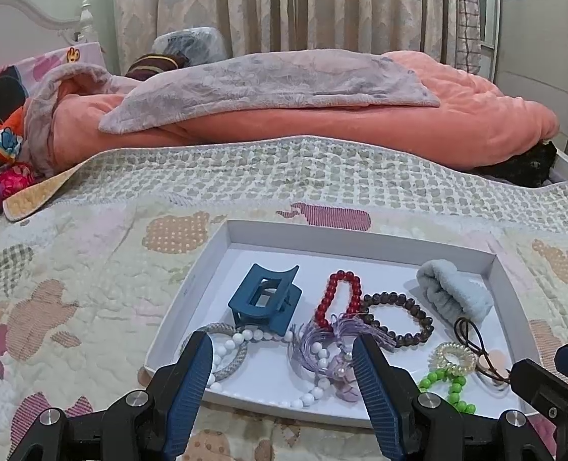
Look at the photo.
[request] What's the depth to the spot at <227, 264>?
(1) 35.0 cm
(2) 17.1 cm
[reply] 1
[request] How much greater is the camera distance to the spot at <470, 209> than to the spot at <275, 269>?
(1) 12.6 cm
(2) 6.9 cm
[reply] 1
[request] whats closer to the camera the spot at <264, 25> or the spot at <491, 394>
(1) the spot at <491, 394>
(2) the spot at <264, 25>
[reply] 1
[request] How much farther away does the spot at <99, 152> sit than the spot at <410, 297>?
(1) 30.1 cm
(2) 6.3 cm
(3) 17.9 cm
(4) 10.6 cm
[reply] 1
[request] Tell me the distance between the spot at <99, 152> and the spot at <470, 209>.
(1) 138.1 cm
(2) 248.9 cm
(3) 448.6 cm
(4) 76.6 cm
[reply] 4
